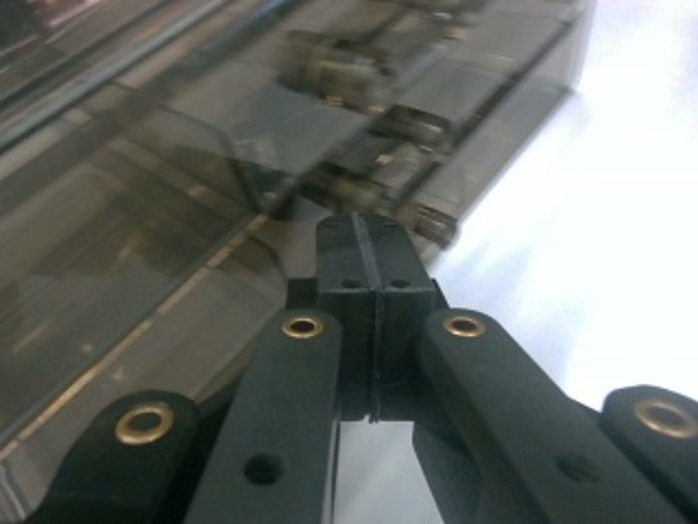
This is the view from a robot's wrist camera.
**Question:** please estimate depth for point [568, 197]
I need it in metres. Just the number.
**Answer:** 0.167

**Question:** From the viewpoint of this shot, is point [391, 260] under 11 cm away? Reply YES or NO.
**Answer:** YES

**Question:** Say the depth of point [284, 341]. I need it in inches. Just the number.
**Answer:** 2.7

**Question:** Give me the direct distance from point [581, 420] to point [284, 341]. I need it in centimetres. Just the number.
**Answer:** 3.9

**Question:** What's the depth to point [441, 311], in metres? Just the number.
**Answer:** 0.076

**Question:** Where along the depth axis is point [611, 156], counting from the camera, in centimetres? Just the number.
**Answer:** 17.6

